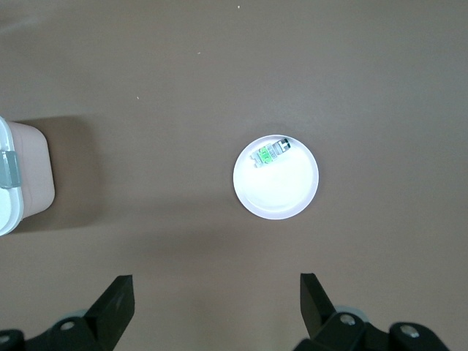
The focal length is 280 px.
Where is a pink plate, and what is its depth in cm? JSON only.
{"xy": [278, 201], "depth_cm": 63.6}
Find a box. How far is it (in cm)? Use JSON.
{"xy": [19, 175], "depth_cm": 50.9}
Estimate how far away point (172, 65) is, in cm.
61.7
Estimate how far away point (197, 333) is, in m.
0.674
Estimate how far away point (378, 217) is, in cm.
63.1
